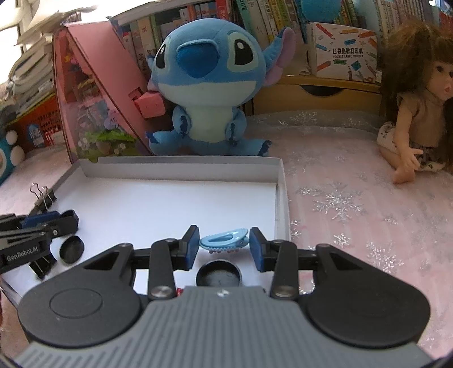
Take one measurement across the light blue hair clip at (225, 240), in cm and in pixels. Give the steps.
True size ≈ 1.6 cm
Endpoints: (223, 232), (228, 252)
Size in pixels = √((228 - 223)² + (252 - 232)²) = 21 px
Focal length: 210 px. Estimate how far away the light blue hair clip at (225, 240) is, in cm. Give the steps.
Depth = focal length × true size / size in pixels = 210 × 1.6 / 21 = 16.0 cm
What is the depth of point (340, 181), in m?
0.225
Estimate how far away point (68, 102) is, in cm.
25.2
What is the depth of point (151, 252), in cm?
8.2
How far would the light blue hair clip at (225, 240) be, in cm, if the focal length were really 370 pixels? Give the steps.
Depth = focal length × true size / size in pixels = 370 × 1.6 / 21 = 28.2 cm
